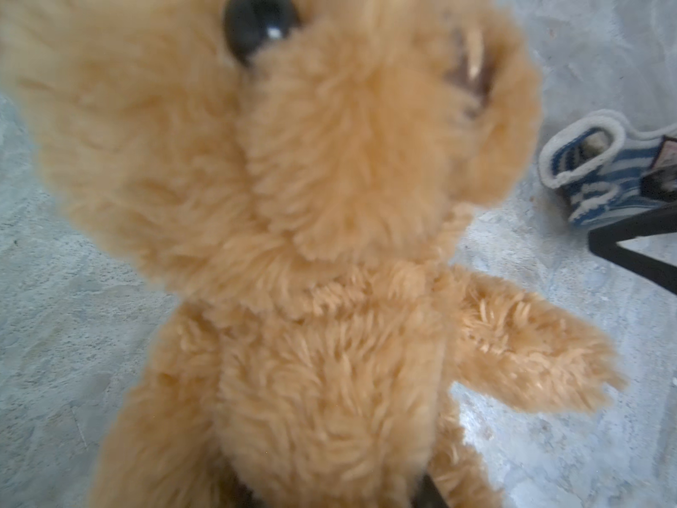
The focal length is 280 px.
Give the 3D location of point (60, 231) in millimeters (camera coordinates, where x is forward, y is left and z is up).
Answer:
(177, 172, 13)

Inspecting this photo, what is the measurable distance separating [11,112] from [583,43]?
475 mm

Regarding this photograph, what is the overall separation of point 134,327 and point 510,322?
0.20 metres

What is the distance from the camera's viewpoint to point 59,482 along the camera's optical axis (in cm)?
14.6

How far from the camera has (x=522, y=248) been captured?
224 mm

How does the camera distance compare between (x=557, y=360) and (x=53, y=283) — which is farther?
(x=53, y=283)

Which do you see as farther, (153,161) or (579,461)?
(579,461)

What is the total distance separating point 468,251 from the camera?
8.51 inches

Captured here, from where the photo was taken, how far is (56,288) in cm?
16.9

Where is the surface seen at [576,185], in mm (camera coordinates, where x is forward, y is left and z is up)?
(228, -189, 50)

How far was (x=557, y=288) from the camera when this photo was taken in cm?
22.1

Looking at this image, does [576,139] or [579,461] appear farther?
[576,139]

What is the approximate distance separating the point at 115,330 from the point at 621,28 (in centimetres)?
51.2

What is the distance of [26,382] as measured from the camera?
0.15 m

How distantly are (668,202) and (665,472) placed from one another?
187 millimetres

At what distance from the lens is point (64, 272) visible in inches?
6.75

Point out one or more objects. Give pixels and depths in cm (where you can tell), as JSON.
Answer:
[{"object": "bear", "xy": [320, 263]}, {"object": "blue-and-white striped knitted sweater", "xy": [598, 176], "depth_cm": 21.9}]

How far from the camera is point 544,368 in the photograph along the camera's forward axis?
8.8cm
